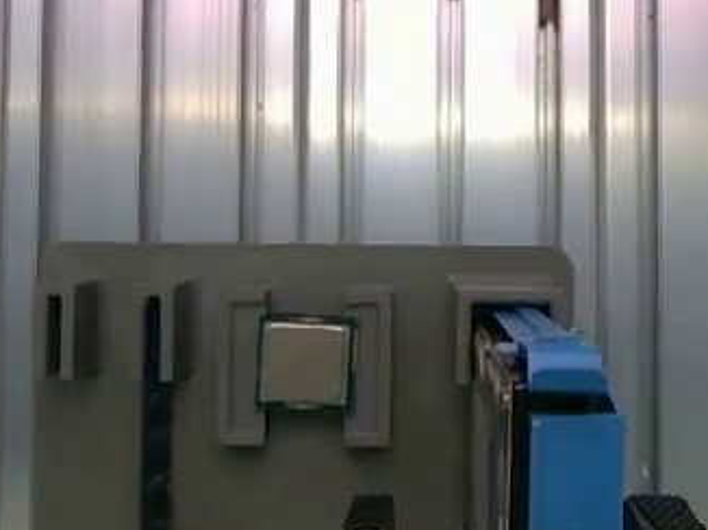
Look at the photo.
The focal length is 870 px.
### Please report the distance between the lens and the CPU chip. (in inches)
roughly 12.7 inches

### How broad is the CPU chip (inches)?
roughly 1.3 inches

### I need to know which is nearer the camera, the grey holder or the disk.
the disk

